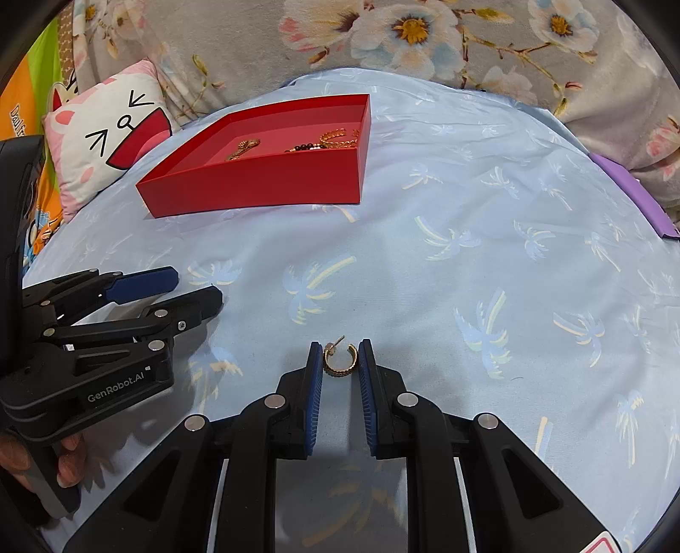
Question: Can you tell how far the point at (205, 401) is from the camera in cm?
Answer: Along the camera's viewing axis, the point at (205, 401) is 11.5 cm out.

Question: distance camera the point at (154, 224)
[cm]
Answer: The point at (154, 224) has a depth from the camera of 23.5 cm.

Question: The point at (246, 176) vs the point at (292, 116): is the first one nearer the camera? Reply YES or NO.
Answer: YES

Question: is the point at (323, 508) more distant from the lens than the point at (292, 240)
Reply YES or NO.
Answer: NO

